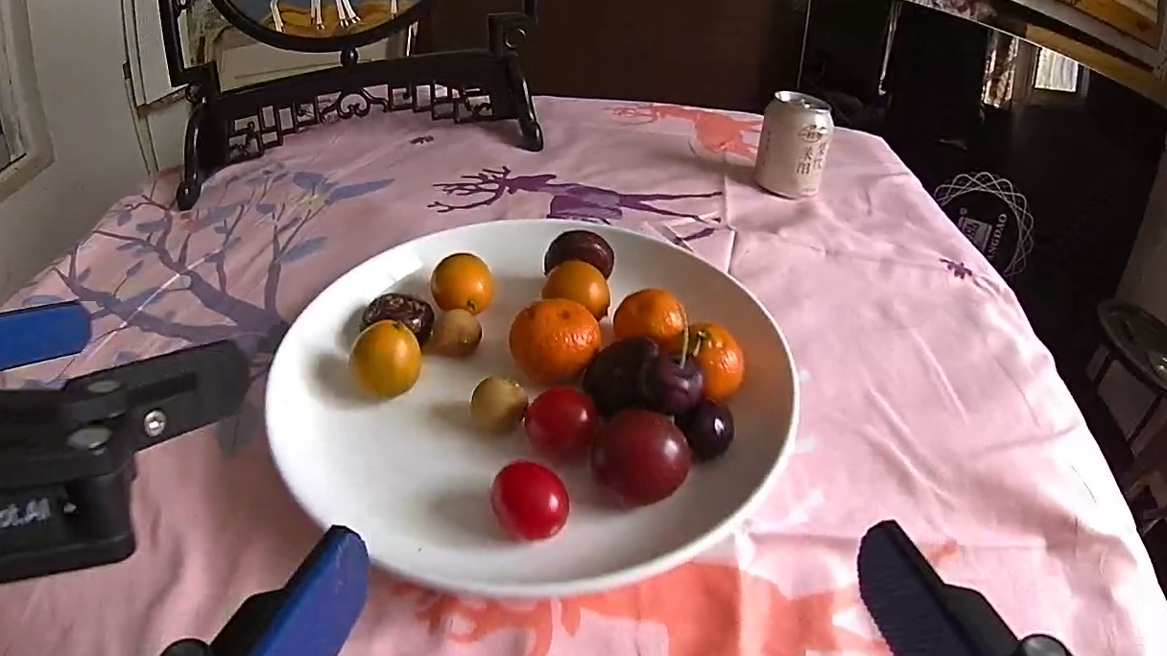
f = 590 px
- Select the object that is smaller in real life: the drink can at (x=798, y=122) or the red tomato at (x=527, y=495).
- The red tomato
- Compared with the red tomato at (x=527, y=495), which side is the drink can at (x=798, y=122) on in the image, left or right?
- Right
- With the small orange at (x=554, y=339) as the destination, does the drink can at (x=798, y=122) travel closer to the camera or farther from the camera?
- Closer
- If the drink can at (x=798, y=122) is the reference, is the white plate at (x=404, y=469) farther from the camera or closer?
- Closer
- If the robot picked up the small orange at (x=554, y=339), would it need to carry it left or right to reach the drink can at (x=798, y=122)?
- Right
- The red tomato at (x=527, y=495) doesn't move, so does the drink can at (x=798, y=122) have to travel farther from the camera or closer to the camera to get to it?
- Closer
